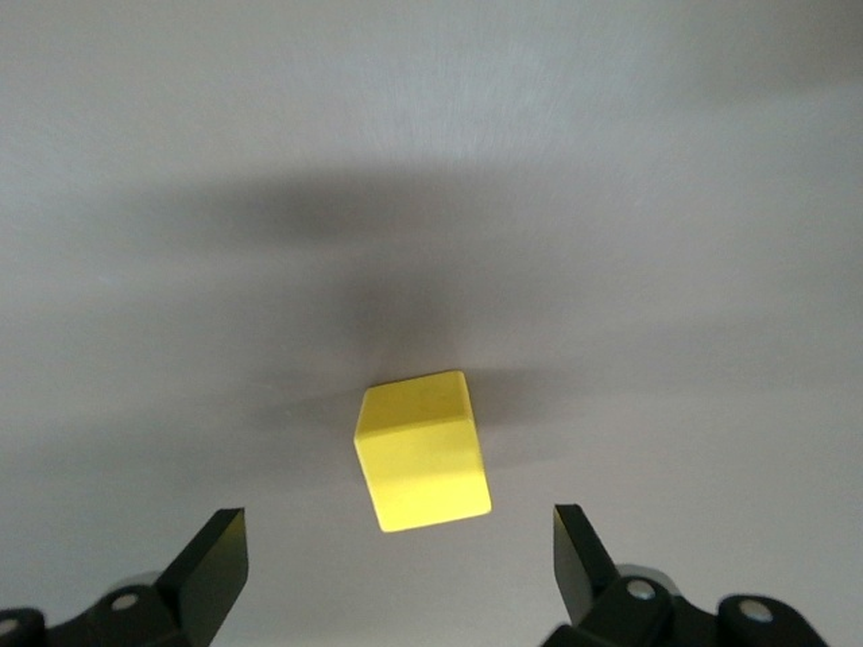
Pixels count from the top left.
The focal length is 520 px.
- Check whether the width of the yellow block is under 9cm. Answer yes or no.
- yes
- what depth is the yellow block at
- ~21.7cm
